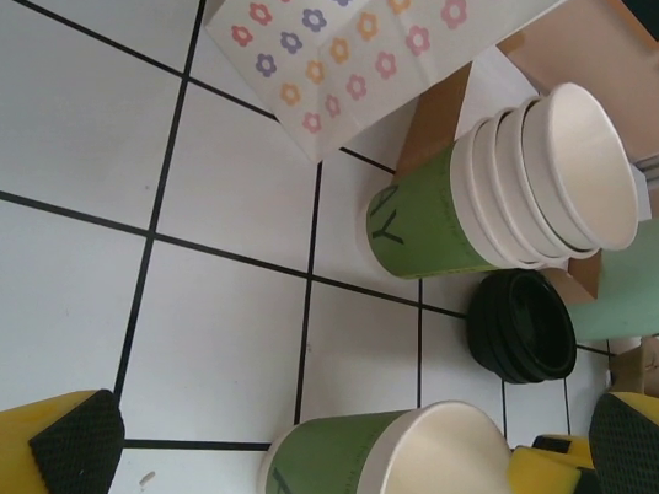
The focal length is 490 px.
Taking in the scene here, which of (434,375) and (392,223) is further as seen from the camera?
(434,375)

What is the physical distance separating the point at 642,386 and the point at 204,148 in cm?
45.9

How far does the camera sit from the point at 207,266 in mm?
270

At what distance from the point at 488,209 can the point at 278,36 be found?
0.159 metres

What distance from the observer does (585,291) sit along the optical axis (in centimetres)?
40.5

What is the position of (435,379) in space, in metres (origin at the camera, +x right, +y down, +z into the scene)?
(0.078, 0.097, 0.355)

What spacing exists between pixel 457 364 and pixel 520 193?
0.612 feet

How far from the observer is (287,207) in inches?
12.23

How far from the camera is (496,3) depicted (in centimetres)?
20.7

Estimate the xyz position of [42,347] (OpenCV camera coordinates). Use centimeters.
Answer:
(-12.5, 4.4, 21.6)

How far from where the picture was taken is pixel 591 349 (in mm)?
504

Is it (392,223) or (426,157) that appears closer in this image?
(392,223)

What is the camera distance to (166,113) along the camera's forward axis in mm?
276

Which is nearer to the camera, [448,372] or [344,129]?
[344,129]

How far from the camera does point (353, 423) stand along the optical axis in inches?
9.20

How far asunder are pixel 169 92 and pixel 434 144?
18.4 cm

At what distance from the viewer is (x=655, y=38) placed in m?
0.528
